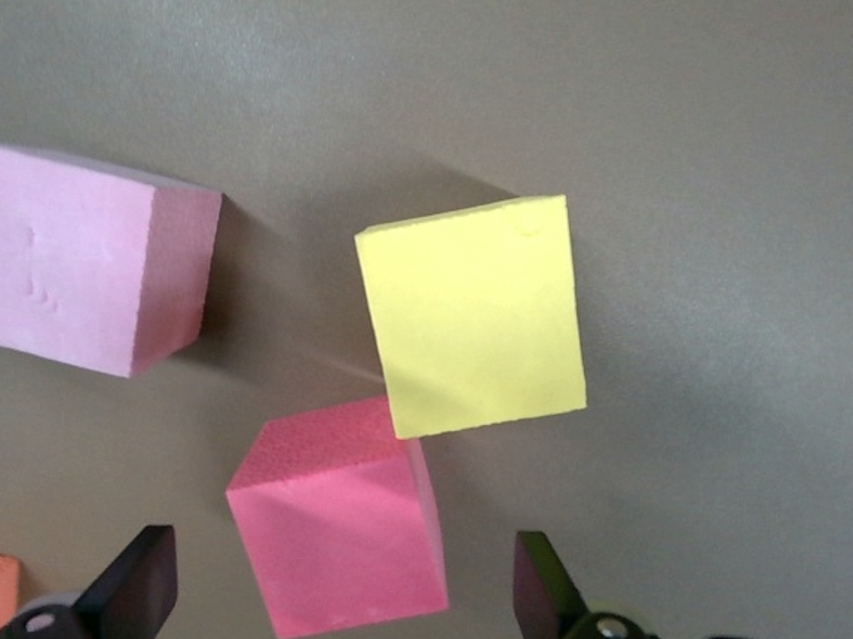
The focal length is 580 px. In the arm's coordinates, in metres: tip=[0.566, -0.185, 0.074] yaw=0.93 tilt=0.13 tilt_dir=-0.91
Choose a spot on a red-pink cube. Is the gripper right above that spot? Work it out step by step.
Red-pink cube: at (341, 537)
Going straight down, the gripper lands at: (352, 519)
Gap right in the image ~ -0.004 m
Gap up in the image ~ -0.007 m
Image right, in the arm's axes = (cos(yaw), sin(yaw)) = (cos(0.93), sin(0.93)) = (0.598, 0.802)
Image up, in the arm's axes = (-sin(yaw), cos(yaw)) = (-0.802, 0.598)
Move = gap right * image right + gap up * image up = -0.004 * (0.598, 0.802) + (-0.007) * (-0.802, 0.598) = (0.003, -0.007) m
New position = tip + move = (0.566, -0.185) + (0.003, -0.007) = (0.569, -0.192) m
Distance to move = sqrt(0.003**2 + (-0.007)**2) = 0.008 m
Lined up (within 0.02 m)? 0.008 < 0.02, so yes
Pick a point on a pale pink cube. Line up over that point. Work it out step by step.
Pale pink cube: at (73, 257)
Going straight down, the gripper lands at: (352, 519)
Gap right in the image ~ -0.080 m
Gap up in the image ~ 0.086 m
Image right, in the arm's axes = (cos(yaw), sin(yaw)) = (cos(0.93), sin(0.93)) = (0.598, 0.802)
Image up, in the arm's axes = (-sin(yaw), cos(yaw)) = (-0.802, 0.598)
Move = gap right * image right + gap up * image up = -0.080 * (0.598, 0.802) + 0.086 * (-0.802, 0.598) = (-0.117, -0.013) m
New position = tip + move = (0.566, -0.185) + (-0.117, -0.013) = (0.449, -0.198) m
Distance to move = sqrt((-0.117)**2 + (-0.013)**2) = 0.118 m
Lined up to begin with (within 0.02 m)? 0.118 >= 0.02, so no
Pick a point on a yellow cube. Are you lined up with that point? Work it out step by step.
Yellow cube: at (474, 315)
Going straight down, the gripper lands at: (352, 519)
Gap right in the image ~ 0.038 m
Gap up in the image ~ 0.067 m
Image right, in the arm's axes = (cos(yaw), sin(yaw)) = (cos(0.93), sin(0.93)) = (0.598, 0.802)
Image up, in the arm's axes = (-sin(yaw), cos(yaw)) = (-0.802, 0.598)
Move = gap right * image right + gap up * image up = 0.038 * (0.598, 0.802) + 0.067 * (-0.802, 0.598) = (-0.031, 0.071) m
New position = tip + move = (0.566, -0.185) + (-0.031, 0.071) = (0.535, -0.114) m
Distance to move = sqrt((-0.031)**2 + 0.071**2) = 0.077 m
Lined up (within 0.02 m)? 0.077 >= 0.02, so no
